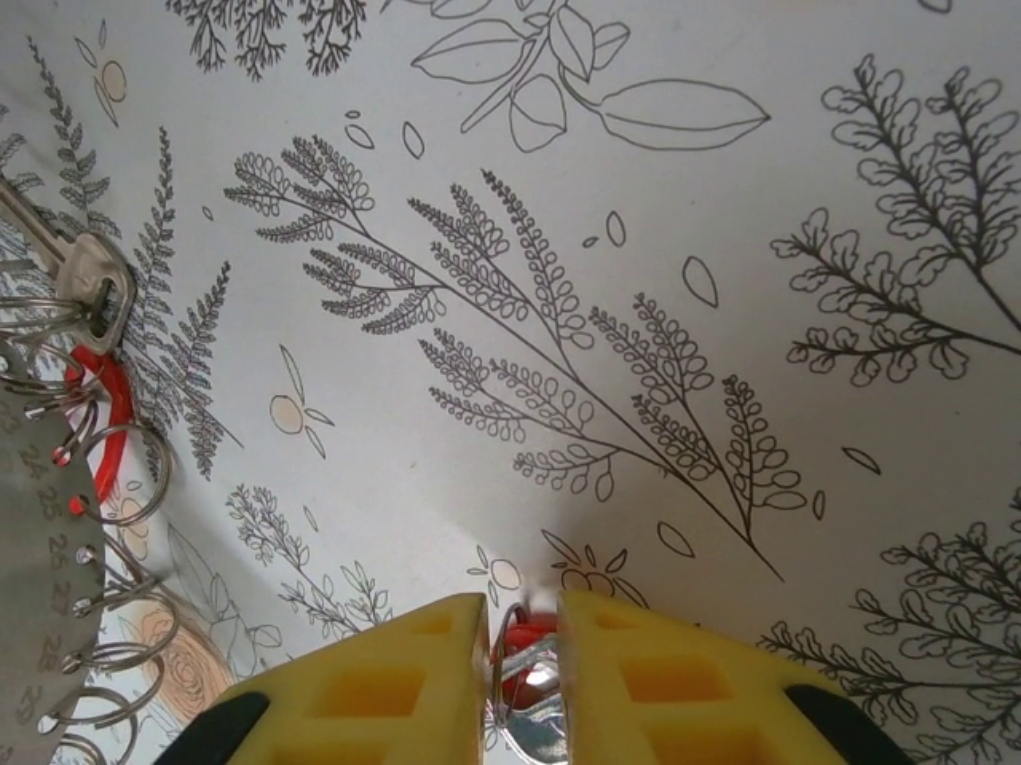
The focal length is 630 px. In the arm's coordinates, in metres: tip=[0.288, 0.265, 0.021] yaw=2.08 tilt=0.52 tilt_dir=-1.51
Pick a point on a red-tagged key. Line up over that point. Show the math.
Red-tagged key: pixel (527, 670)
Going straight down, the gripper lands at: (548, 588)
Error right in the picture: about -0.004 m
Error up in the picture: about -0.016 m
Picture right, in the arm's axes = (cos(yaw), sin(yaw)) = (cos(2.08), sin(2.08)) = (-0.487, 0.873)
Picture up, in the arm's axes = (-sin(yaw), cos(yaw)) = (-0.873, -0.487)
Move = error right * picture right + error up * picture up = -0.004 * (-0.487, 0.873) + (-0.016) * (-0.873, -0.487) = (0.016, 0.004) m
Goal = tip + move = (0.288, 0.265) + (0.016, 0.004) = (0.304, 0.269) m
Length of the move = sqrt(0.016^2 + 0.004^2) = 0.016 m
Lined up already (within 0.02 m)? 0.016 < 0.02, so yes
